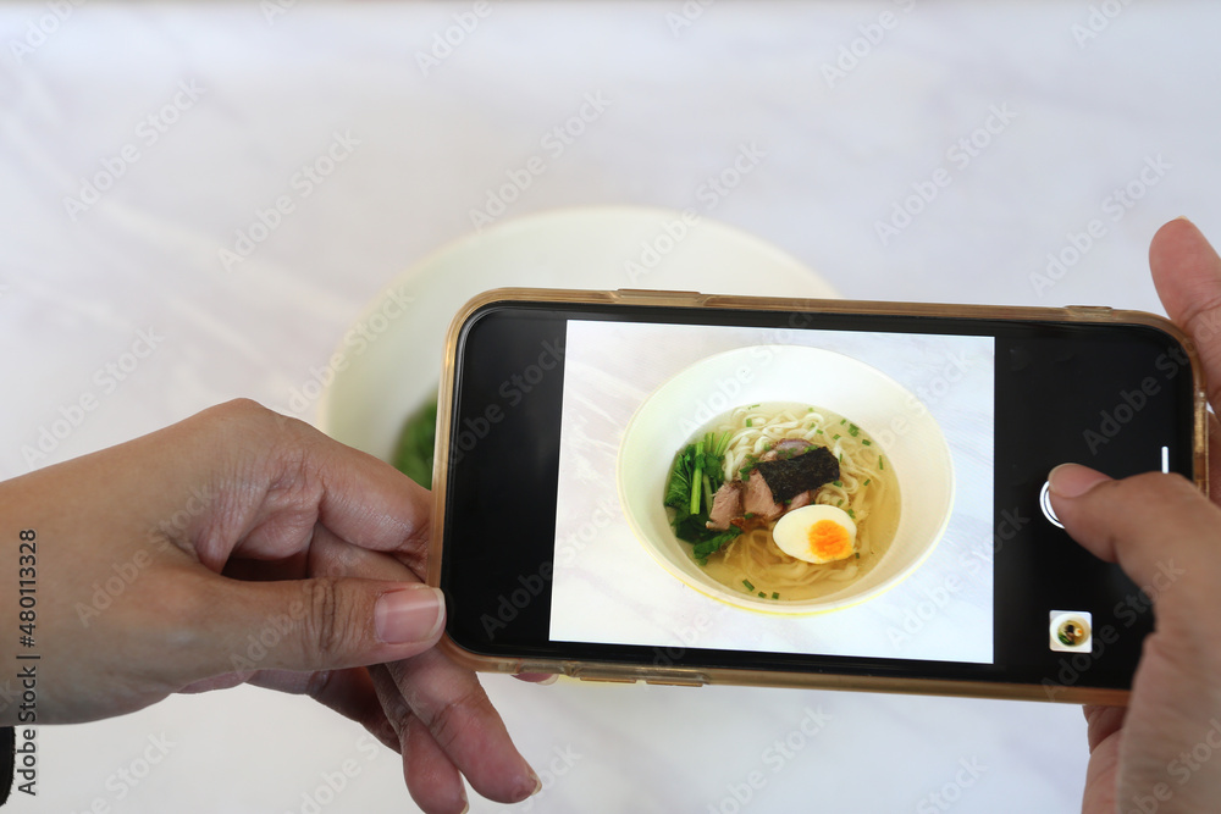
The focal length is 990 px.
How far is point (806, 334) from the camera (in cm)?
20.0
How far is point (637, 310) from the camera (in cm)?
20.2
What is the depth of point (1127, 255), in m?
0.292
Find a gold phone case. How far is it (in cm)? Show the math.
Position in the image: (783, 306)
Endpoints: (435, 508), (1204, 459)
Size in pixels = √((1204 − 435)² + (508 − 459)²) = 771 px
Actual size ≈ 15.0 cm
Distance = focal length × actual size / size in pixels = 990 × 15.0 / 771 = 19.3 cm
